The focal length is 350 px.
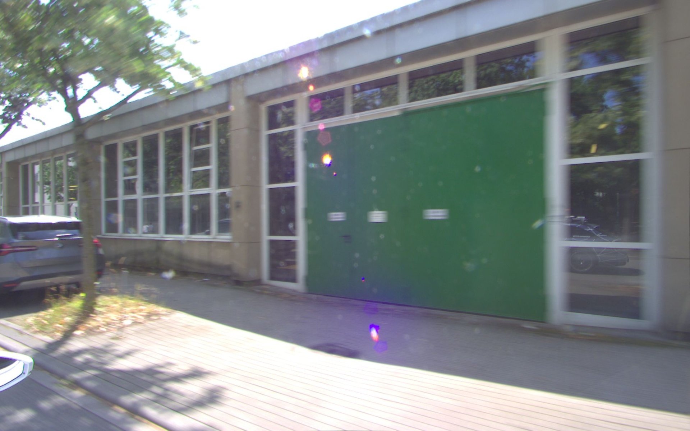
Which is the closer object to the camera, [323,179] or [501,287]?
[501,287]

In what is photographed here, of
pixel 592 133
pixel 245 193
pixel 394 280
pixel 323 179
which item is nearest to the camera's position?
pixel 394 280

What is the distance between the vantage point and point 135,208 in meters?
12.1

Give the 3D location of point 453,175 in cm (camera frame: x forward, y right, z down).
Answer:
(596, 183, -77)

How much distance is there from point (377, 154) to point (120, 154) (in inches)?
372

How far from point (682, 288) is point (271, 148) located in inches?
306

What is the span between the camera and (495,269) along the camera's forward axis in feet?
18.5

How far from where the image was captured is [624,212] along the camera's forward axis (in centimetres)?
480

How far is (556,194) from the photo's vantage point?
5156 millimetres

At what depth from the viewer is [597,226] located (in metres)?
4.93

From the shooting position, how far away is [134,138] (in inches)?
445

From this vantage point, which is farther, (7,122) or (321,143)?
(7,122)

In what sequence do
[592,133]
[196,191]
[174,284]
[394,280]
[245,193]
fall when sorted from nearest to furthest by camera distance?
[394,280] → [245,193] → [174,284] → [196,191] → [592,133]

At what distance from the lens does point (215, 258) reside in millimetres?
8974

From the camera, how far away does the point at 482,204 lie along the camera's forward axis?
5.72 m

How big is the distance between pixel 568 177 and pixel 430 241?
226cm

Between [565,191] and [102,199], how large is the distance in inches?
537

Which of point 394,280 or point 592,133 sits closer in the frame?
point 394,280

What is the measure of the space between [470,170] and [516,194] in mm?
803

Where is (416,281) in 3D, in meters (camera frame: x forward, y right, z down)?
(6.31, 1.27, 1.02)

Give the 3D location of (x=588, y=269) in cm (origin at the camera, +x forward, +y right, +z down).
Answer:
(534, 368, 69)

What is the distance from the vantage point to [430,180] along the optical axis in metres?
6.16

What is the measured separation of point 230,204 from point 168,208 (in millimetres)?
2524
